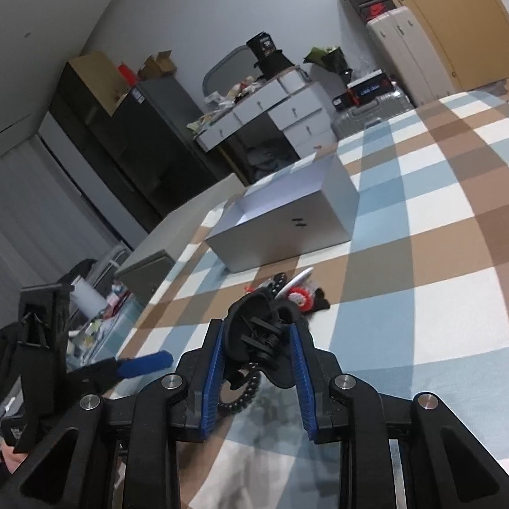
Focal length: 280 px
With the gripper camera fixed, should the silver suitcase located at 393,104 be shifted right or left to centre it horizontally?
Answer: left
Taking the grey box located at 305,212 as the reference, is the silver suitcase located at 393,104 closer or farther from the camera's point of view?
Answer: farther
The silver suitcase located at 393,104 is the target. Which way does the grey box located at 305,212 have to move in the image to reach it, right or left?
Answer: right
